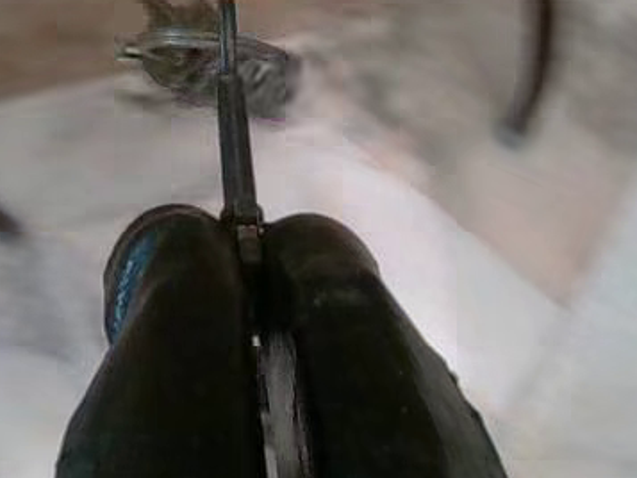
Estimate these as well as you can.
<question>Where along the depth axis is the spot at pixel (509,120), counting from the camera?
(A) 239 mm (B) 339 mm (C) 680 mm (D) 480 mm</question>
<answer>(C)</answer>
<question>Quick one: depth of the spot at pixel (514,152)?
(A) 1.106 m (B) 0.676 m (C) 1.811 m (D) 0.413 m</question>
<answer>(B)</answer>
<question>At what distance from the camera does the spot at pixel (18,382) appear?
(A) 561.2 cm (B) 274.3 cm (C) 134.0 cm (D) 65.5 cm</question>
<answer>(D)</answer>
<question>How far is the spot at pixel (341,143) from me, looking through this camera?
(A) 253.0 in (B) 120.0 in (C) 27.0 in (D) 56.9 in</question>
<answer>(C)</answer>
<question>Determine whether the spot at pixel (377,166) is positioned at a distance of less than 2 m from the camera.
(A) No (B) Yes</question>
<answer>(B)</answer>
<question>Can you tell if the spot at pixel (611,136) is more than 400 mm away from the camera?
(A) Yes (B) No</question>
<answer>(A)</answer>
